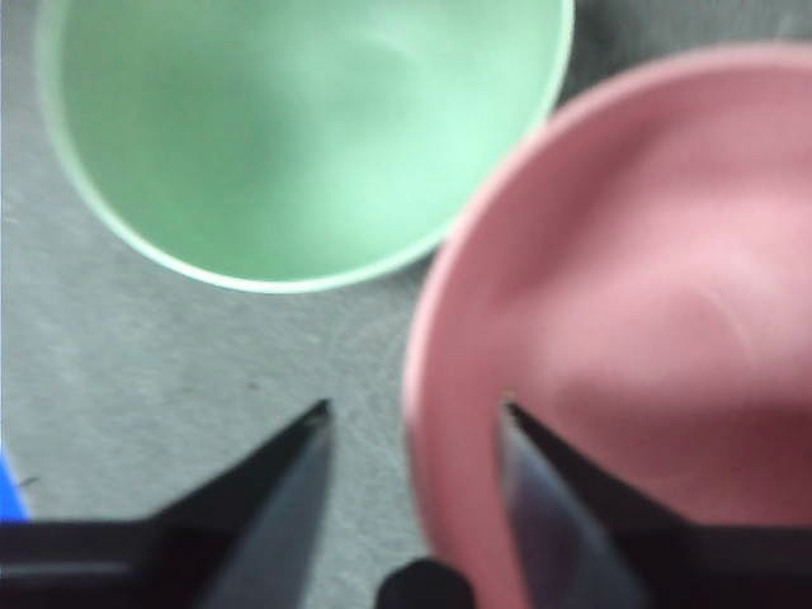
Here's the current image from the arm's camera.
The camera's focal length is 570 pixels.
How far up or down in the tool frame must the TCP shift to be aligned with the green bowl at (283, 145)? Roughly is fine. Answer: up: 2 in
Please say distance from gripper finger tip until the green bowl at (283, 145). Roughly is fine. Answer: 5 in
